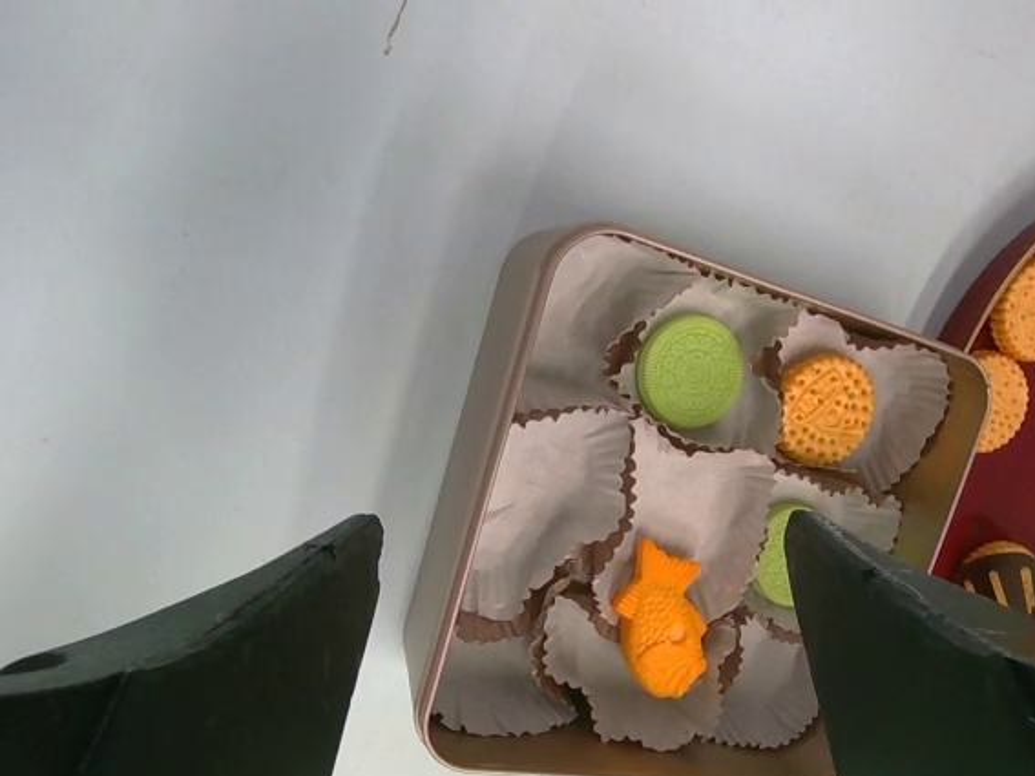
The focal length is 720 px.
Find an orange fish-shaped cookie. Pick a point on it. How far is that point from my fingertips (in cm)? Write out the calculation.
Where the fingertips would meet: pixel (581, 528), depth: about 14.9 cm
Orange fish-shaped cookie: pixel (661, 621), depth: about 28.1 cm
Ahead = object depth - fingertip depth = 28.1 - 14.9 = 13.2 cm
Right of the fingertips: about 3.0 cm
Down from the fingertips: about 5.2 cm
Straight-line distance = sqrt(ahead^2 + right^2 + down^2) = sqrt(13.2^2 + 3.0^2 + 5.2^2) = 14.5 cm
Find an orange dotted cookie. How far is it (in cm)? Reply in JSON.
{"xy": [824, 406], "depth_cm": 29.7}
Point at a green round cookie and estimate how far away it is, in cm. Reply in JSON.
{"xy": [692, 369], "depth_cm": 27.7}
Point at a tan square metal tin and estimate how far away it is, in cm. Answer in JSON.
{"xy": [457, 565], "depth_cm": 22.1}
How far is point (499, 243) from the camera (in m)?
0.253
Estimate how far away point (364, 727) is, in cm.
28.0
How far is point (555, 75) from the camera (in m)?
0.246
